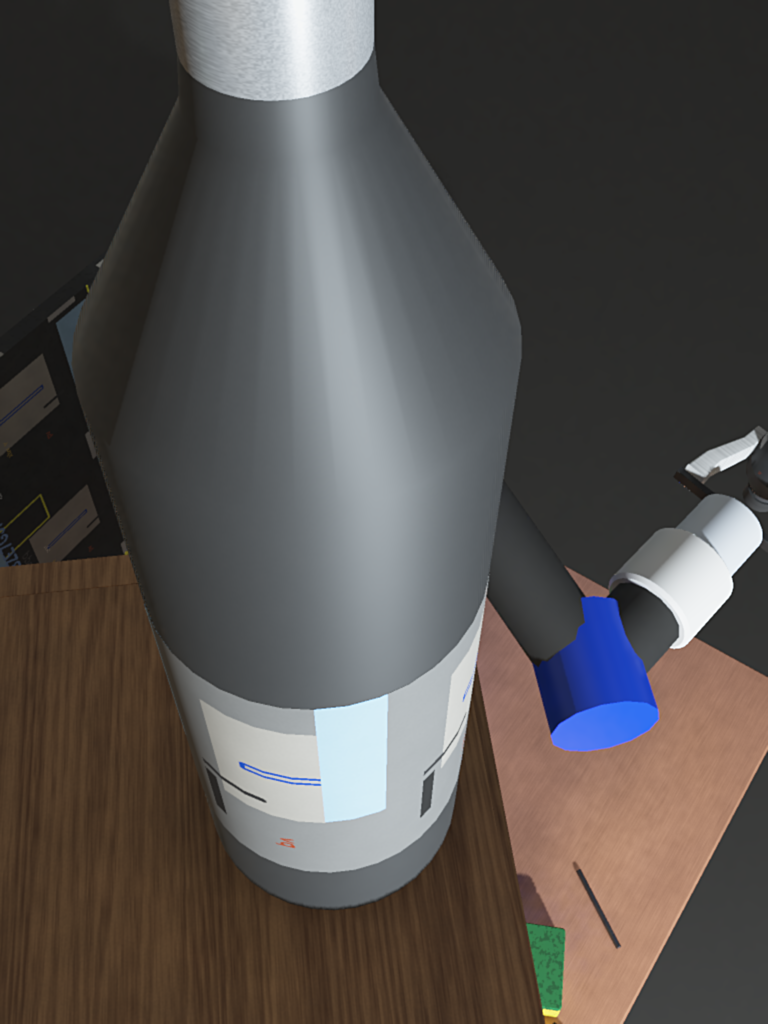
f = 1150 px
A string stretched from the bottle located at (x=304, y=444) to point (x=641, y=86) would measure 3213 millimetres.
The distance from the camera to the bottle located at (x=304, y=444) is 195 millimetres.
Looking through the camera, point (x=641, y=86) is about 3112 millimetres away.
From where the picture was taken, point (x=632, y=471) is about 2349 millimetres away.
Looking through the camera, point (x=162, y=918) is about 388 millimetres away.
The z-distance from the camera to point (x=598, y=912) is 993 millimetres.
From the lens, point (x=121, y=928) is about 386 millimetres away.
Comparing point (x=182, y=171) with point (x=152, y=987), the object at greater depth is point (x=152, y=987).
